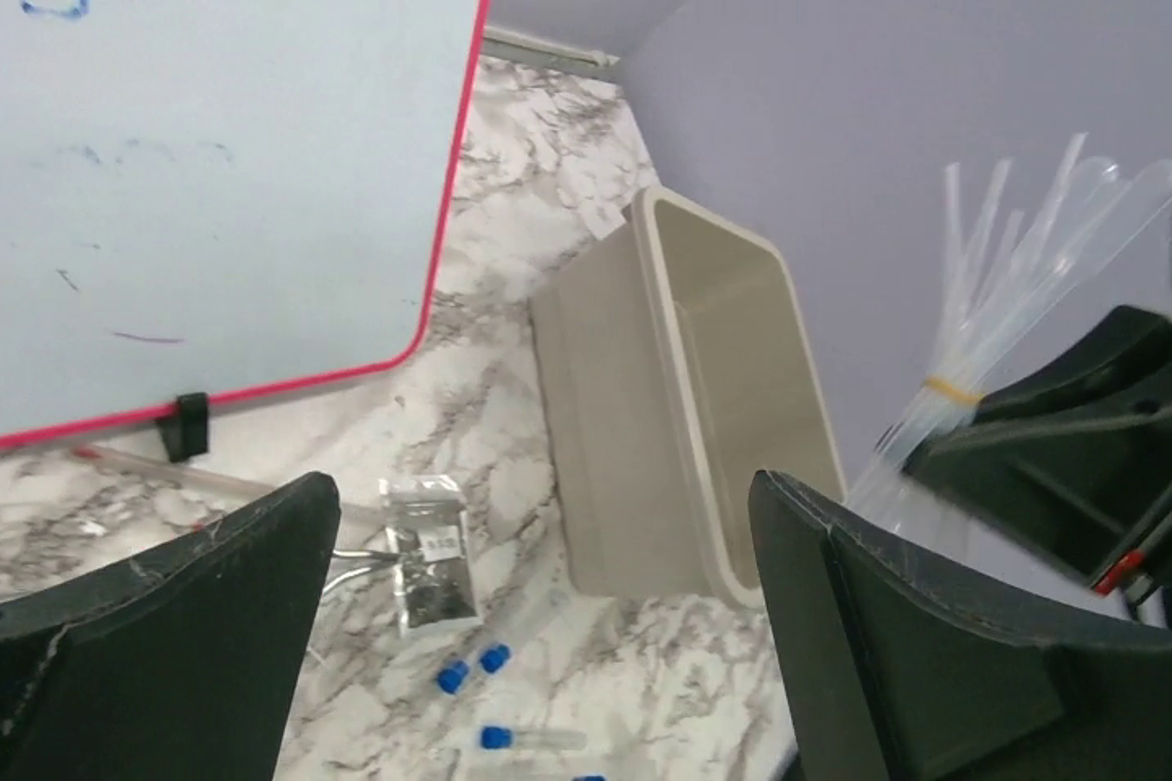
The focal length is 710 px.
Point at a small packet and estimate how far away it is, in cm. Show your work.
Position in the image: (424, 500)
Edge pixels: (419, 477), (441, 630)
Size in the image = √((441 − 419)² + (630 − 477)²) = 155 px
Physical size ≈ 9.5 cm
Distance from the camera = focal length × physical size / size in the image = 710 × 9.5 / 155 = 43.5 cm
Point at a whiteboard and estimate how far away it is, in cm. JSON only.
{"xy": [170, 161], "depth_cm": 27.3}
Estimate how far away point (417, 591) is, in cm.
41.9
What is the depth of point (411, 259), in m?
0.390
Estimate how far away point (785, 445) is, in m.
0.602
